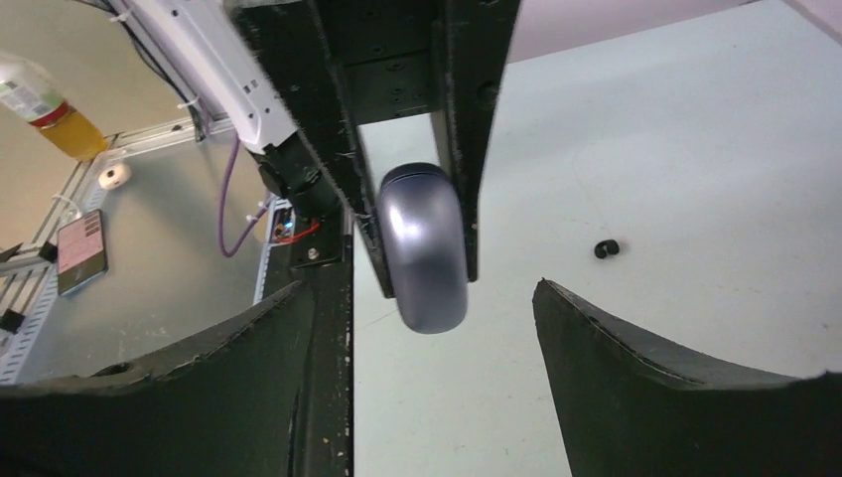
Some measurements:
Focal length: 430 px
Query: how far left-right is the black earbud at pixel <606, 248> relative to the hand
Use cm. Number only. Count right as positive.
Result: +20.3
Query: Along the line the hand is pointing, how far ahead of the fingertips does the black earbud at pixel <606, 248> lie, in cm? Number only.
Result: 21.2
